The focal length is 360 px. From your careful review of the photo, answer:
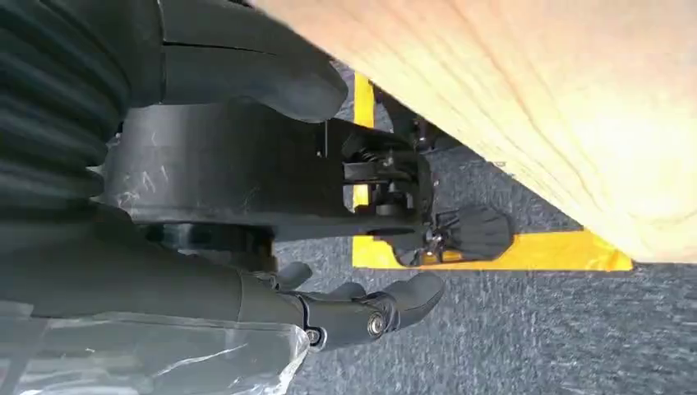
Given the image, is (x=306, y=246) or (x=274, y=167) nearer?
(x=274, y=167)

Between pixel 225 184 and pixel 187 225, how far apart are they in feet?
0.108

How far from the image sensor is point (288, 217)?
234 mm

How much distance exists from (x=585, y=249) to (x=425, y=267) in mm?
228

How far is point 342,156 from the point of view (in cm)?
26.2

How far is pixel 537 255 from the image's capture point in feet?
1.637

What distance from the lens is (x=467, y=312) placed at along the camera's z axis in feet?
1.794

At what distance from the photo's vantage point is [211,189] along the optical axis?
0.214 m

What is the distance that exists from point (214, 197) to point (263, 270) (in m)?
0.058

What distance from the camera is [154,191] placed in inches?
8.10

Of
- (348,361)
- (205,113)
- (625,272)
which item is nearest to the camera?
(205,113)

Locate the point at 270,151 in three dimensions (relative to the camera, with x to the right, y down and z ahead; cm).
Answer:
(-5.1, -3.2, 23.1)

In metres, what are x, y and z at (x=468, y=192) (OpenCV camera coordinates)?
(0.191, -0.011, 0.569)

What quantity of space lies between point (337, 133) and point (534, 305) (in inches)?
15.95

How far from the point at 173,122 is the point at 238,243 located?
3.24 inches

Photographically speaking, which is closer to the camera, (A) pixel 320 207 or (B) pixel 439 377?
(A) pixel 320 207

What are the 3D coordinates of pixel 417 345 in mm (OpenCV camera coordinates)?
(114, 243, 592)

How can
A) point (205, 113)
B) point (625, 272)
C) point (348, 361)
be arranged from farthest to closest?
point (348, 361), point (625, 272), point (205, 113)

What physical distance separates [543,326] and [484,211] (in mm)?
177

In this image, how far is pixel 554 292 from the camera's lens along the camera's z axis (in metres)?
0.481

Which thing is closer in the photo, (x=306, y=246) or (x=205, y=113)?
(x=205, y=113)

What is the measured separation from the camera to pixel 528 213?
0.512 metres

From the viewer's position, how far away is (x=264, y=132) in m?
0.231
